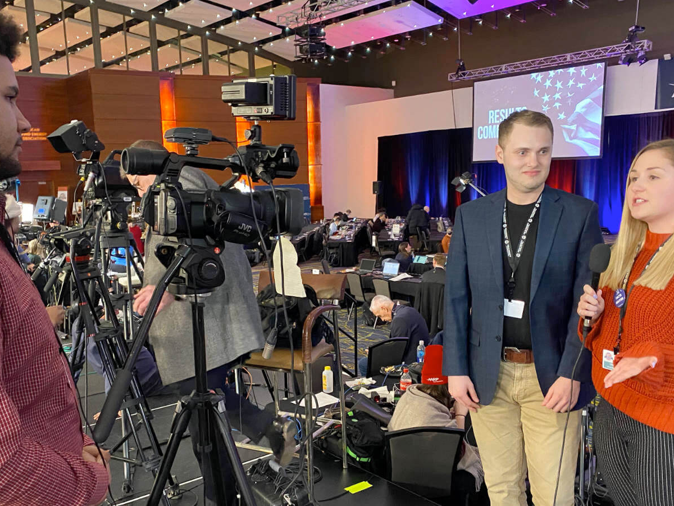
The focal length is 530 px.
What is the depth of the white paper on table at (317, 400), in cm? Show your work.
Opposite edges: (300, 406), (333, 396)
Physical size parallel to the image plane ~ 22.8 cm
Size in the image = sqrt((333 - 300)**2 + (406 - 396)**2) = 34 px
Distance from the camera = focal length * physical size / size in the image = 530 * 22.8 / 34 = 355.4 cm
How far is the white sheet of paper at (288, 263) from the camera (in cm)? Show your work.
Opposite edges: (280, 236), (293, 297)
Physical size parallel to the image plane ~ 19.3 cm
Size in the image = sqrt((293 - 280)**2 + (297 - 236)**2) = 62 px
Distance from the camera = focal length * physical size / size in the image = 530 * 19.3 / 62 = 165.0 cm
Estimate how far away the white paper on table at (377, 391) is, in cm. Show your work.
Opposite edges: (359, 392), (388, 391)
Physical size parallel to the image plane ~ 19.8 cm
Size in the image = sqrt((388 - 359)**2 + (392 - 391)**2) = 29 px
Distance from the camera = focal length * physical size / size in the image = 530 * 19.8 / 29 = 361.9 cm
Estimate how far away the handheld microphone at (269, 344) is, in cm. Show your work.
Opposite edges: (276, 325), (265, 359)
Physical size parallel to the image plane ~ 12.5 cm
Size in the image = sqrt((276 - 265)**2 + (359 - 325)**2) = 36 px
Distance from the camera = focal length * physical size / size in the image = 530 * 12.5 / 36 = 184.0 cm
